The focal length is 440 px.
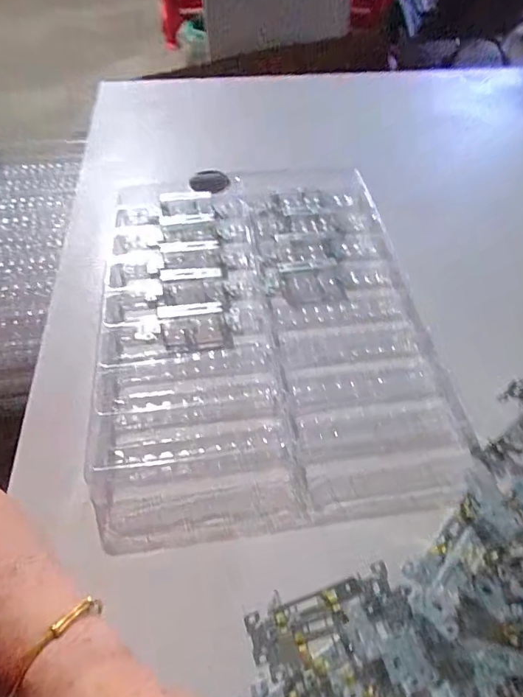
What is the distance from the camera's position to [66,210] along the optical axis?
0.731m

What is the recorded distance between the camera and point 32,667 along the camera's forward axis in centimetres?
24.4

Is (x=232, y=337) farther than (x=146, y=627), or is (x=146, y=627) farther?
(x=232, y=337)

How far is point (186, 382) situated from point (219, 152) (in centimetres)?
77.7

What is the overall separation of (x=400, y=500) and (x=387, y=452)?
4.3 centimetres

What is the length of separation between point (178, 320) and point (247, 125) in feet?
2.363

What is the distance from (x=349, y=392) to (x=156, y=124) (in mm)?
814

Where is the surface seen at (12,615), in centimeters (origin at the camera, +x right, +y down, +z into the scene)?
(-15.1, 16.2, 26.6)

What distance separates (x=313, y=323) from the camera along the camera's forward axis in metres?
0.498

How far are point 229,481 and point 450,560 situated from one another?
7.22 inches

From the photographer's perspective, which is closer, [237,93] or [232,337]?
[232,337]

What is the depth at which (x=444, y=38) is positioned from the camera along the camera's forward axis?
7.684ft

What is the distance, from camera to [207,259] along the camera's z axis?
0.564 meters

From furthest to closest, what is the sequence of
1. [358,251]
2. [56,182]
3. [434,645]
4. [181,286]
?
1. [56,182]
2. [358,251]
3. [181,286]
4. [434,645]

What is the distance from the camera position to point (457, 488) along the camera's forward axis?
0.374m

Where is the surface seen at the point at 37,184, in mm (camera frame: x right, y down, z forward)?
(-392, -286, 790)

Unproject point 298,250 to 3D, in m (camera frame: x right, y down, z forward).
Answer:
(0.048, -0.124, 0.570)

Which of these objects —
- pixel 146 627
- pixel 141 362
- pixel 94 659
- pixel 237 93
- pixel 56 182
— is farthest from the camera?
pixel 237 93

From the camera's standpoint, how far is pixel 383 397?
0.437m

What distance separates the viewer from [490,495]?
0.368 metres

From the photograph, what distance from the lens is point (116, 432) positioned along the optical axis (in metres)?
0.409

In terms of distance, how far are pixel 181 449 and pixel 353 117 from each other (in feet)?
2.878

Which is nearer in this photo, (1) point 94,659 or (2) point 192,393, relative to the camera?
(1) point 94,659
